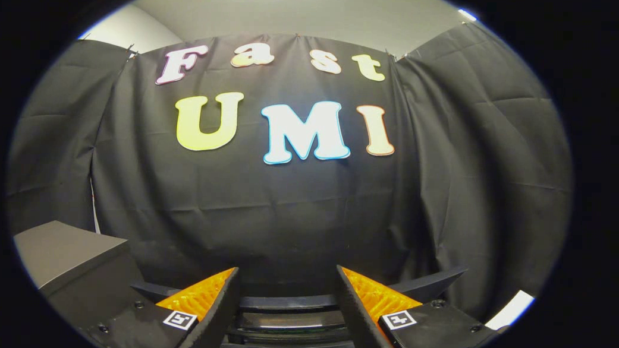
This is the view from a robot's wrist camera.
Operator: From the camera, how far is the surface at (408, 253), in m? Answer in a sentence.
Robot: The surface at (408, 253) lies at roughly 0.871 m from the camera.
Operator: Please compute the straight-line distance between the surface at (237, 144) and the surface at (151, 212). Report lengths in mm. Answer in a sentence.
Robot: The 3D distance between the surface at (237, 144) and the surface at (151, 212) comes to 527 mm.
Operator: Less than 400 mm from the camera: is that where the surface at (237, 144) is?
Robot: No.
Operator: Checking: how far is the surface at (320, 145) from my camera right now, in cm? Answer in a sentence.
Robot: Seen from the camera, the surface at (320, 145) lies at a depth of 82.4 cm.
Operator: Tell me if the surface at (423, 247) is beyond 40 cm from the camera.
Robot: Yes.
